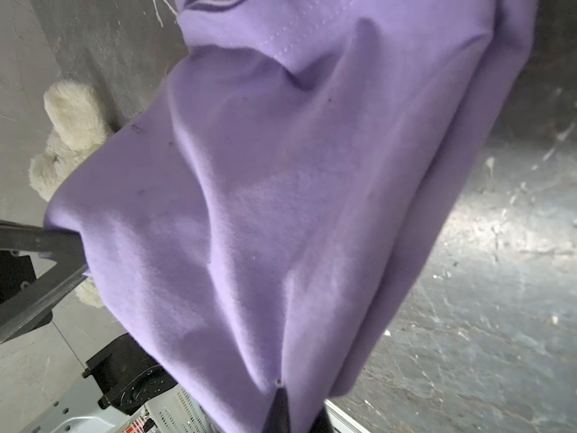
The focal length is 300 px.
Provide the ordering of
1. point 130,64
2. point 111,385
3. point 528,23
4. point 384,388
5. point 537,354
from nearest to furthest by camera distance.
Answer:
point 528,23 < point 537,354 < point 384,388 < point 130,64 < point 111,385

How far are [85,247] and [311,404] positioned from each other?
14.0cm

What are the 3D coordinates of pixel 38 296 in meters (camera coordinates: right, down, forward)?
(-0.130, 0.040, 0.158)

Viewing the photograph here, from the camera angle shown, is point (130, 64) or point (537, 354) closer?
point (537, 354)

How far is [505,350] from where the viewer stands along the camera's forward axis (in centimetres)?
14.1

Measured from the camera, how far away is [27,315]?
0.161 m

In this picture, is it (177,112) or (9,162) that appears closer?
(177,112)

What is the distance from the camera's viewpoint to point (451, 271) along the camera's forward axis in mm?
146

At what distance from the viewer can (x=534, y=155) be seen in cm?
10.6

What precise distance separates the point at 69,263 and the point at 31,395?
0.667m

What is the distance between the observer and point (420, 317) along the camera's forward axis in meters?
0.171

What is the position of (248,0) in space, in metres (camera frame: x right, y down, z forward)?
(-0.017, -0.088, 0.136)

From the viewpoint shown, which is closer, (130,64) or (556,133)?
(556,133)

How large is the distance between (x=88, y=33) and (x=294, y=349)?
39.8 cm

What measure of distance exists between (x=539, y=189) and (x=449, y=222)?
0.037 m

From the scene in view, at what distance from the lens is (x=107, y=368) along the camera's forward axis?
1.245 feet

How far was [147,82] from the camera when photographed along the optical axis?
0.291 metres

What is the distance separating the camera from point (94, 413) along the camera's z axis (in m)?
0.344

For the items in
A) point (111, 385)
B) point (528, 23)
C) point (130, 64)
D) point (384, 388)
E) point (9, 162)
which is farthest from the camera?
point (9, 162)

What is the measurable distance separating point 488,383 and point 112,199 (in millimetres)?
223

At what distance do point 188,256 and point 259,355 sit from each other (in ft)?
0.180

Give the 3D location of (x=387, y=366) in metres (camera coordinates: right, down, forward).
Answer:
(0.073, 0.104, 0.209)

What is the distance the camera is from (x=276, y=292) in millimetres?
116
